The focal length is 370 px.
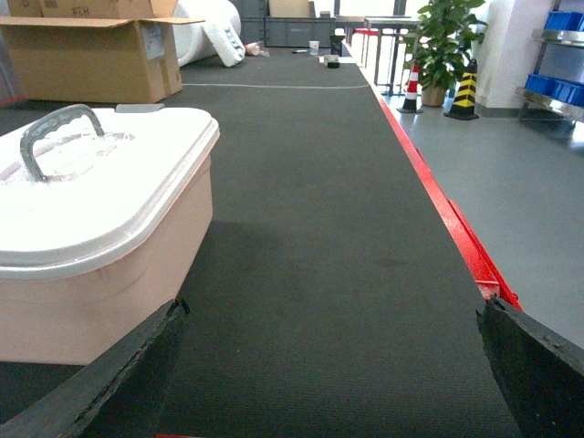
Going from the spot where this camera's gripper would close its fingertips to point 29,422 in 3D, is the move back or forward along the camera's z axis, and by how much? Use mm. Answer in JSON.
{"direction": "back", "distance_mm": 38}

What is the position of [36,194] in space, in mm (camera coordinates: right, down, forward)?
(-214, -27, 297)

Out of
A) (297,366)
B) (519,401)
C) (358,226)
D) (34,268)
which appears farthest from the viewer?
(358,226)

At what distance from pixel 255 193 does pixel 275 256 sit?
0.662ft

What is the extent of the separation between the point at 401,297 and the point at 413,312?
0.084 feet

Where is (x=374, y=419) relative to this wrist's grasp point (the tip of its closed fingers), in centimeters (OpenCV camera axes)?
(5.5, 14.0, 20.7)

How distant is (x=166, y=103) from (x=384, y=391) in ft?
3.91

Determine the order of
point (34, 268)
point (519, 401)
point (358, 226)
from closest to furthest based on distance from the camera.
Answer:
point (519, 401) → point (34, 268) → point (358, 226)

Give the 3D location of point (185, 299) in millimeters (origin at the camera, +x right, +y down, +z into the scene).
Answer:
(-129, 83, 419)

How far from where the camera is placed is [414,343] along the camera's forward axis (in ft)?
1.21

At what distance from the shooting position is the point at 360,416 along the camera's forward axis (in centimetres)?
31.0

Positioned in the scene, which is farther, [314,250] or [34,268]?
[314,250]

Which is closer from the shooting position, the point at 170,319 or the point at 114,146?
the point at 170,319

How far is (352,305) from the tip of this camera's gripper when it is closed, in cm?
32.4

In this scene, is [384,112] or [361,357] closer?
[361,357]

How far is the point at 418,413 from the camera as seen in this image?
312mm

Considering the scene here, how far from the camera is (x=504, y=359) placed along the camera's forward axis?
0.299 ft

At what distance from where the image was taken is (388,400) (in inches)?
12.65

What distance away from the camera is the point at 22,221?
0.26 metres

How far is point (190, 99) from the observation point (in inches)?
50.75

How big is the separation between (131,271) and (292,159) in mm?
567

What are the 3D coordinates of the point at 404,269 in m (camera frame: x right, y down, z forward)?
(0.136, 0.054, 0.469)

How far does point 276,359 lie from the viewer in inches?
13.92

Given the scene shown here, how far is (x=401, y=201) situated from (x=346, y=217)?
0.389 ft

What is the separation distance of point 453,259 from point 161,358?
467 mm

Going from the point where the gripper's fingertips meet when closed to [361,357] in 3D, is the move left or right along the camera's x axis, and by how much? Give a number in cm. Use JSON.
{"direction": "right", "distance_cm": 5.3}

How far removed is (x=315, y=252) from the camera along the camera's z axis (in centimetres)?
50.1
